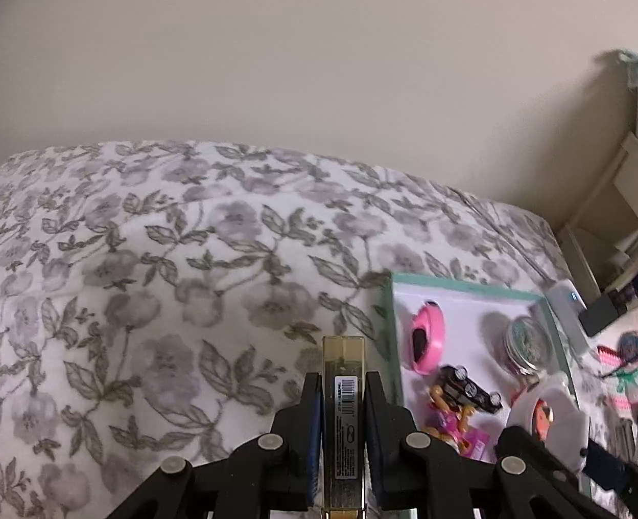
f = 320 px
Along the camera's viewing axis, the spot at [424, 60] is 394 millimetres out.
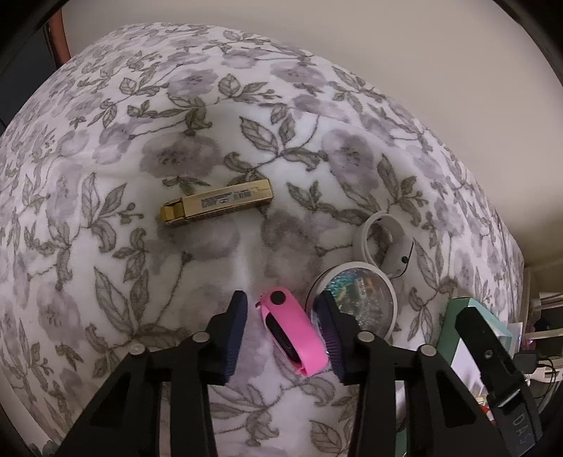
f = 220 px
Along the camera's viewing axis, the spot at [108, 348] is 115 millimetres out.
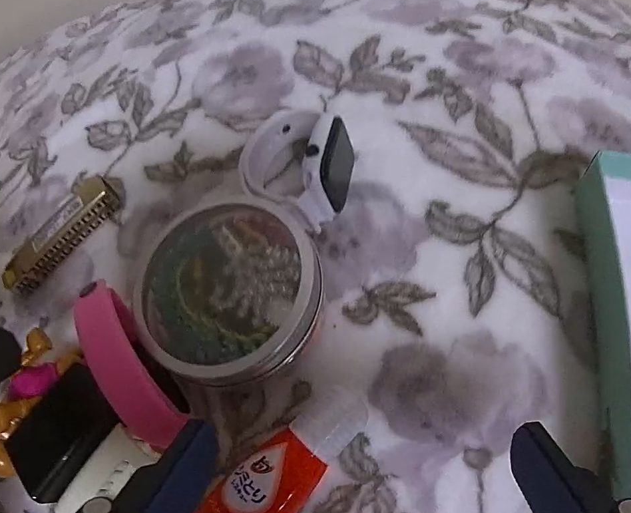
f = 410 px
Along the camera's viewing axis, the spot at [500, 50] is 215 millimetres out.
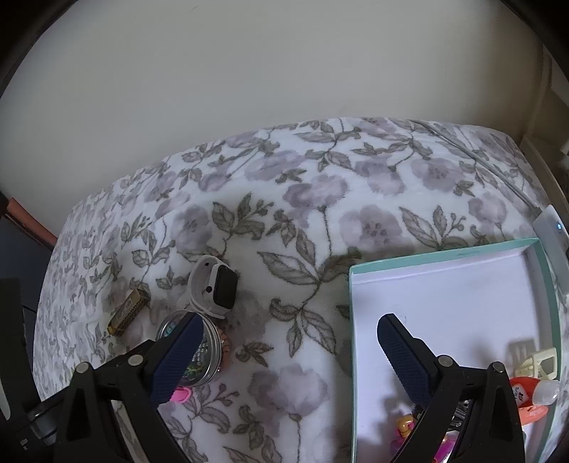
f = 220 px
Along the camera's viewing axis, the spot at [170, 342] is 77 millimetres out.
